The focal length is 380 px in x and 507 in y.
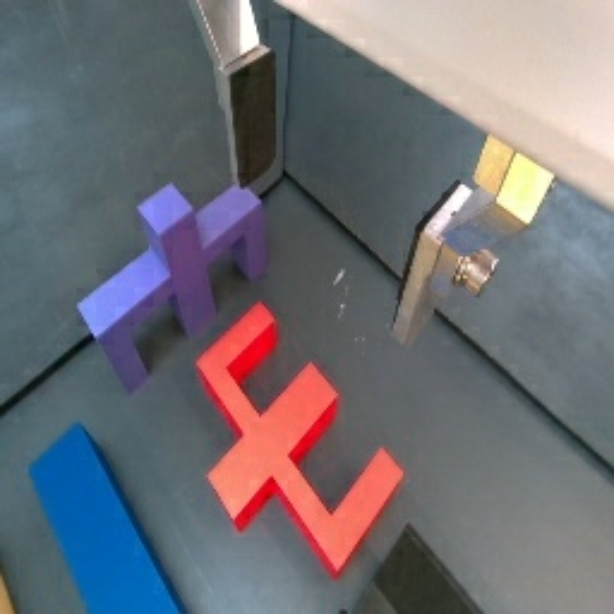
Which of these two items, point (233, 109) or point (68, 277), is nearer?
point (233, 109)

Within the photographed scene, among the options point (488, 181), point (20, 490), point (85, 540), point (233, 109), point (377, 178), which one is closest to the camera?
point (488, 181)

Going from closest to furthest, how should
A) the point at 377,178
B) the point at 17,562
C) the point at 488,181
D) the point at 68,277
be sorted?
the point at 488,181, the point at 17,562, the point at 68,277, the point at 377,178

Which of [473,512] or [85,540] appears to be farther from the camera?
[473,512]

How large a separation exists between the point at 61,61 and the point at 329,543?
13.95 inches

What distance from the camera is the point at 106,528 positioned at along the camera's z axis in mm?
235

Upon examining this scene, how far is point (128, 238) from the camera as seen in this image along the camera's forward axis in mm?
351

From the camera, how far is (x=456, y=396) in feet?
1.040

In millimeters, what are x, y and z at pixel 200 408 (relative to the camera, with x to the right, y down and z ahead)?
(-83, 62, 313)

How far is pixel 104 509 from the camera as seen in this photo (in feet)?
0.789

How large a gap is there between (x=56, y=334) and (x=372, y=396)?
27.5 cm

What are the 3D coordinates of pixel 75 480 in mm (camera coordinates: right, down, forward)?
(-150, 86, 249)

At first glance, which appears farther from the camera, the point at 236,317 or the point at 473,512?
the point at 236,317

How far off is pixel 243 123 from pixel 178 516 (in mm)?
225

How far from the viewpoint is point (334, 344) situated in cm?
34.1

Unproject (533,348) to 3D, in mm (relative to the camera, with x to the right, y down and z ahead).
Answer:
(195, 25, 310)

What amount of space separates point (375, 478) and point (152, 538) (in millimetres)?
162

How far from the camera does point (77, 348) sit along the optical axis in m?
0.338

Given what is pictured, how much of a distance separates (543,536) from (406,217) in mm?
224

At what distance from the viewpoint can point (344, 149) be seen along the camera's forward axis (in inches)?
15.71

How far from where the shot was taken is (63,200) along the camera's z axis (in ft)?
1.050

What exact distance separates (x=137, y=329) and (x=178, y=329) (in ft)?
0.125

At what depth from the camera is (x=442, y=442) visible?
0.982ft
